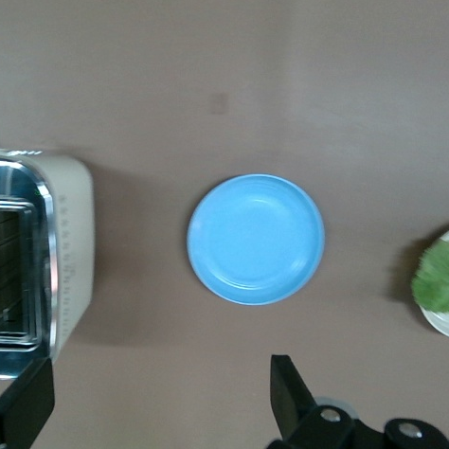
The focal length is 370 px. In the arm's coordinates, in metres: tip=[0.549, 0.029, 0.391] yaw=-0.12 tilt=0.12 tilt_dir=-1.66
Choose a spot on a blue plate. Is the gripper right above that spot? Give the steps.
Blue plate: pixel (255, 236)
Where the gripper would land: (179, 213)
Error right in the image ≈ 0.113 m
Error up in the image ≈ -0.037 m
Image right, in the arm's axes = (cos(yaw), sin(yaw)) = (cos(-0.12), sin(-0.12)) = (0.993, -0.120)
Image up, in the arm's axes = (-sin(yaw), cos(yaw)) = (0.120, 0.993)
Move = error right · image right + error up · image up = 0.113 · (0.993, -0.120) + (-0.037) · (0.120, 0.993) = (0.108, -0.050) m
Goal = tip + move = (0.549, 0.029) + (0.108, -0.050) = (0.657, -0.021) m
Distance to move = √(0.108² + (-0.050)²) = 0.119 m
Lined up (within 0.02 m)? 0.119 ≥ 0.02, so no
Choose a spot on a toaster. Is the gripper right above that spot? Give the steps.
Toaster: pixel (26, 200)
Where the gripper would land: (179, 213)
Error right in the image ≈ -0.149 m
Error up in the image ≈ 0.048 m
Image right, in the arm's axes = (cos(yaw), sin(yaw)) = (cos(-0.12), sin(-0.12)) = (0.993, -0.120)
Image up, in the arm's axes = (-sin(yaw), cos(yaw)) = (0.120, 0.993)
Move = error right · image right + error up · image up = -0.149 · (0.993, -0.120) + 0.048 · (0.120, 0.993) = (-0.142, 0.066) m
Goal = tip + move = (0.549, 0.029) + (-0.142, 0.066) = (0.407, 0.095) m
Distance to move = √((-0.142)² + 0.066²) = 0.157 m
Lined up (within 0.02 m)? 0.157 ≥ 0.02, so no
